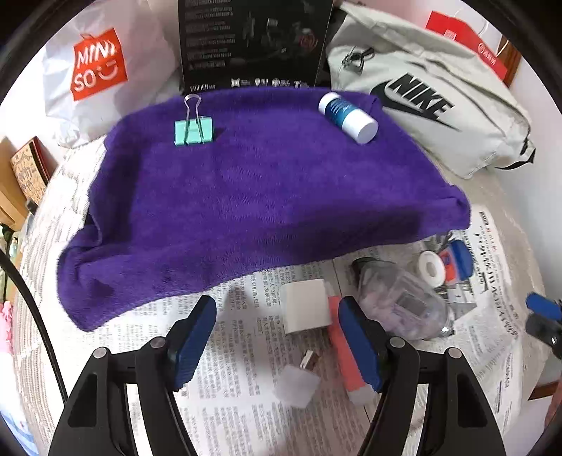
What distance is point column 288, row 268 from the camera at? 14.8 centimeters
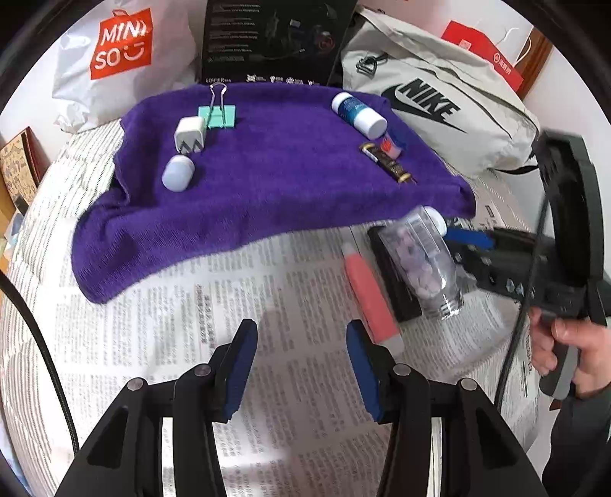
What distance is point column 314, row 118 from the camera at? 25.4 centimeters
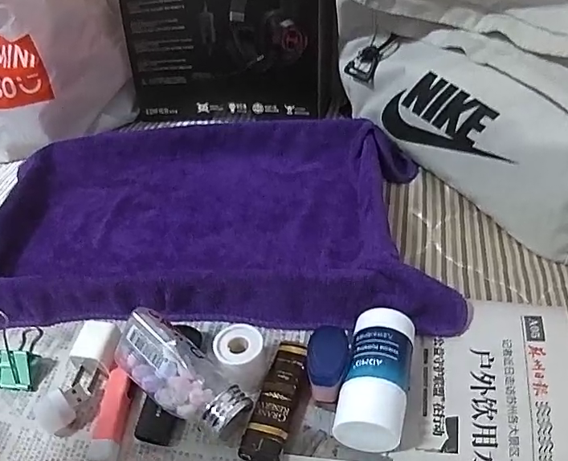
What distance is point column 355, row 152 from the camera at? 42.0 centimeters
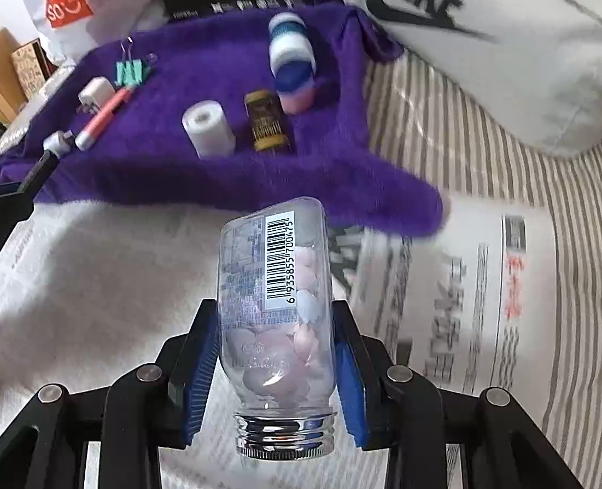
What distance is point column 205, row 439 from the camera at? 14.1 centimeters
